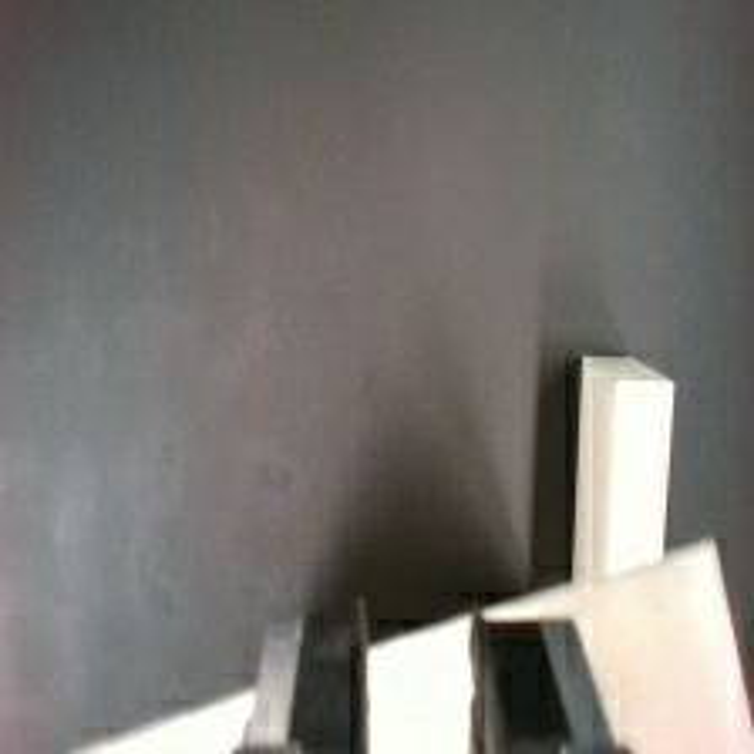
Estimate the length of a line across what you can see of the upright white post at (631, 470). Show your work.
True size ≈ 3.3 cm
Edges: (577, 468), (668, 472)
Size in pixels = √((668 − 577)² + (472 − 468)²) = 91 px
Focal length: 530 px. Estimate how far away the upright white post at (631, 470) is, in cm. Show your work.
Distance = focal length × true size ÷ size in pixels = 530 × 3.3 ÷ 91 = 19.2 cm
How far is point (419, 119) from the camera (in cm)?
20.4
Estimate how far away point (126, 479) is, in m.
0.213
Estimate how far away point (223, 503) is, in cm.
21.6
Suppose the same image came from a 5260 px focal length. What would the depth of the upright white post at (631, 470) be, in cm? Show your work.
Distance = focal length × true size ÷ size in pixels = 5260 × 3.3 ÷ 91 = 190.7 cm
